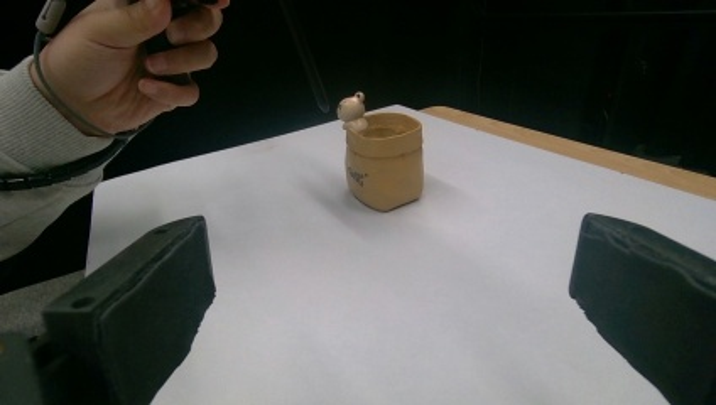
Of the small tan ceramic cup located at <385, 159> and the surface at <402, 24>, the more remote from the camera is the surface at <402, 24>.
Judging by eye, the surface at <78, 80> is 24.4 centimetres from the camera.
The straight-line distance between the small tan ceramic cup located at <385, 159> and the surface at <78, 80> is 23.5 centimetres.
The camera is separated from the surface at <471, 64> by 142.7 centimetres.
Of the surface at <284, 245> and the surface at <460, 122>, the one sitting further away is the surface at <460, 122>.
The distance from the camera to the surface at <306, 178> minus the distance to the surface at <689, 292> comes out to 38.4 centimetres.
